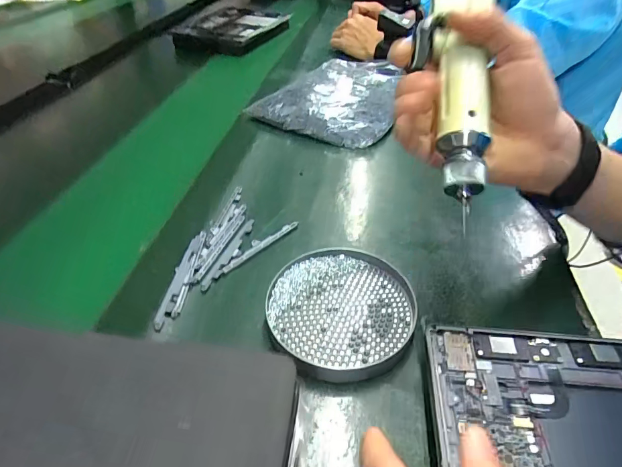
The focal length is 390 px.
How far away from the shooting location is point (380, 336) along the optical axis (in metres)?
0.288

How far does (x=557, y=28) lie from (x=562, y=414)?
585 millimetres

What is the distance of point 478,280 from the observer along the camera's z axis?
338mm

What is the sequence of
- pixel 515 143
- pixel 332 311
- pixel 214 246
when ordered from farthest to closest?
pixel 214 246 → pixel 332 311 → pixel 515 143

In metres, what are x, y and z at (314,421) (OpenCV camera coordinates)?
(0.003, 0.121, 0.252)

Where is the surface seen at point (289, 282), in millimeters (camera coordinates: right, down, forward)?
(-17, 40, 322)

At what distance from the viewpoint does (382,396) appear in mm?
262

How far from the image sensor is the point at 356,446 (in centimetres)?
23.9

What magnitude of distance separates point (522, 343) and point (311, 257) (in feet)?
0.580

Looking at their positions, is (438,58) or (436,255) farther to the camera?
(436,255)

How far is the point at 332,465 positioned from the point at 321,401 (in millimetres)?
40

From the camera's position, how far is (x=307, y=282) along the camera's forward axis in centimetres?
32.5

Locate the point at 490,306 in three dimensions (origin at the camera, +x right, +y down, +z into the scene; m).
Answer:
(0.153, 0.063, 0.319)

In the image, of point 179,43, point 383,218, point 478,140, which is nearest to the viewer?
point 478,140

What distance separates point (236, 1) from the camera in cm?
112.9

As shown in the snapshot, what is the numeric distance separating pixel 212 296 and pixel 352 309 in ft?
0.375

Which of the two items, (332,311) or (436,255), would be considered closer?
(332,311)

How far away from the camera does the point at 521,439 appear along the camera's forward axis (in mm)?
215

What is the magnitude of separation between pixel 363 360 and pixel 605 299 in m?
1.195

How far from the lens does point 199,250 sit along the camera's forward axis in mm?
354

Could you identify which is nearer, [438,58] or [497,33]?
[497,33]

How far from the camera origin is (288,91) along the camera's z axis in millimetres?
539

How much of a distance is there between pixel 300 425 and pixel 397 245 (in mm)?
188
